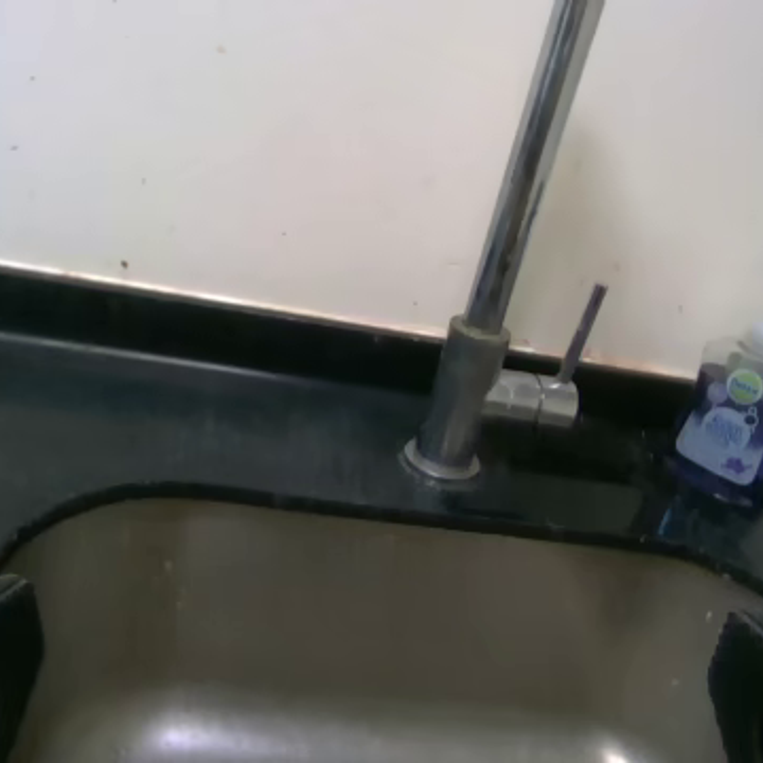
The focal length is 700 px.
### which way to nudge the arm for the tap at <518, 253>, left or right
Right, I think.

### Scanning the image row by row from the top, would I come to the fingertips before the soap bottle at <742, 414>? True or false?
False.

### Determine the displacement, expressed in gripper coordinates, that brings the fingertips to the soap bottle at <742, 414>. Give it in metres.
It's 0.224 metres to the right, 0.147 metres down and 0.306 metres forward.

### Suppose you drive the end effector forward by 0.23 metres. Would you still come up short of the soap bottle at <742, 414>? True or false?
True

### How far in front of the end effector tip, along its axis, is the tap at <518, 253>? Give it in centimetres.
Roughly 28.8 centimetres ahead of the tips.

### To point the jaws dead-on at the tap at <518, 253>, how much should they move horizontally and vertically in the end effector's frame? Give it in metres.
The sideways and vertical offset from the gripper's axis to the tap at <518, 253> is 0.070 metres to the right and 0.038 metres down.

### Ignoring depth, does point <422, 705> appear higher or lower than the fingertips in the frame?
Point <422, 705> is lower in the frame.

